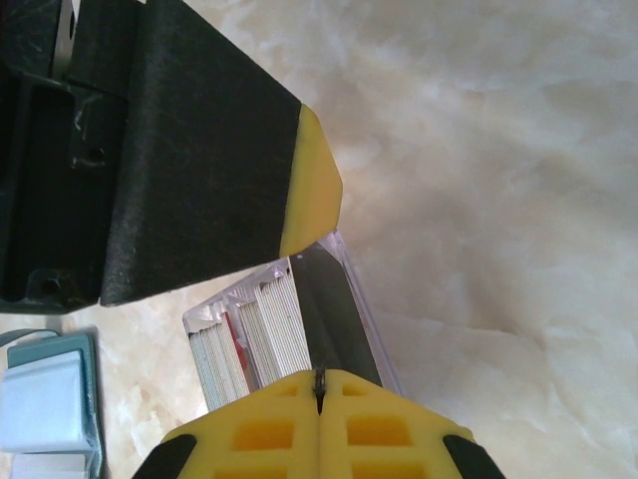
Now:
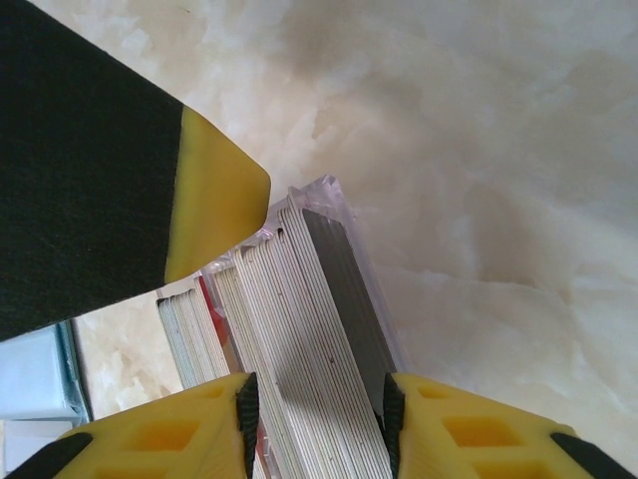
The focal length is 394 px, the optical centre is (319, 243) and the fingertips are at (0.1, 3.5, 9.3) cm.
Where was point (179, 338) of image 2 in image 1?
[207, 365]
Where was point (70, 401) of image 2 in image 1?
[86, 434]
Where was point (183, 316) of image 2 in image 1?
[211, 346]
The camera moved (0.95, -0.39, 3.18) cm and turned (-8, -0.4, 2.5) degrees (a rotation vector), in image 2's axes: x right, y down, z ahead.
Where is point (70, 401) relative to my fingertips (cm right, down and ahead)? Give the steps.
In image 1: (86, 434)
Lens distortion: small
Without the rotation = (86, 434) rotated by (8, 0.4, -2.5) degrees = (109, 378)
Shift in x = 109 - 70 = 39 px
Pixels from centre = 109 - 319 = -210 px
Depth = (focal length * move right - pixels from centre * move ahead) / shift = (394 * 0.95 - (-210) * 3.18) / 39 = (374.3 - (-667.8)) / 39 = 1042.1 / 39 = 26.7 cm
Right of the camera ≈ -17.1 cm
Down from the camera ≈ 10.9 cm
Offset = (right, down, depth) - fingertips = (-17.1, 10.9, 26.7) - (0.1, 3.5, 9.3) = (-17.2, 7.4, 17.4) cm
Between the fingers? no
